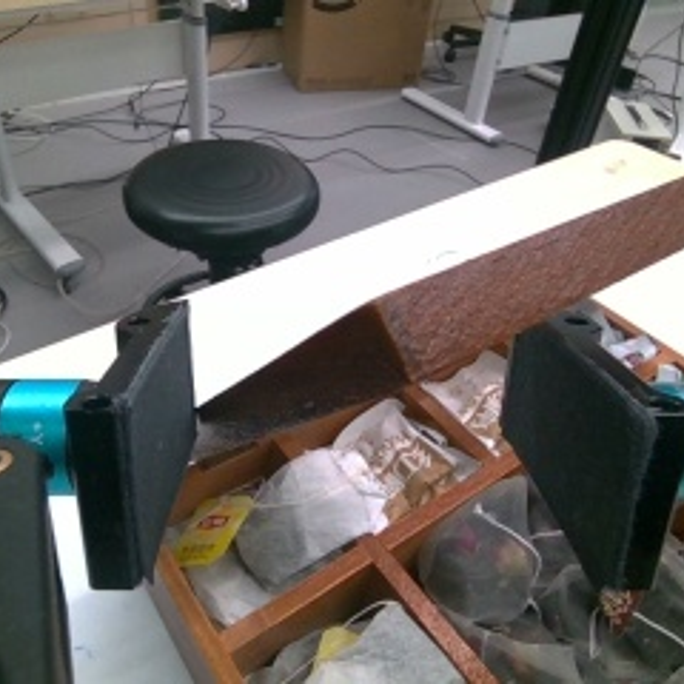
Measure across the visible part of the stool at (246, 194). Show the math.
Real size ≈ 28.3 cm
Opposite edges: (147, 230), (309, 173)
Size in pixels = √((309 − 147)² + (230 − 173)²) = 172 px
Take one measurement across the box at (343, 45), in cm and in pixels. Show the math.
Real size ≈ 56.7 cm
Opposite edges: (283, 45), (423, 45)
Size in pixels = 423 − 283 = 140 px
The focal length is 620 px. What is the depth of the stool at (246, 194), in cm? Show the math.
Depth = focal length × real size / size in pixels = 620 × 28.3 / 172 = 102.0 cm
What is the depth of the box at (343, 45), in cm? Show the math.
Depth = focal length × real size / size in pixels = 620 × 56.7 / 140 = 251.1 cm
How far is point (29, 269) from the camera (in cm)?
154.1
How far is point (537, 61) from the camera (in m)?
2.21
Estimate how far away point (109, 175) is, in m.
1.93
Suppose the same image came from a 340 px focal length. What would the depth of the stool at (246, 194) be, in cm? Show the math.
Depth = focal length × real size / size in pixels = 340 × 28.3 / 172 = 55.9 cm
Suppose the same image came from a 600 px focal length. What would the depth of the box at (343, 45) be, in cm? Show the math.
Depth = focal length × real size / size in pixels = 600 × 56.7 / 140 = 243.0 cm
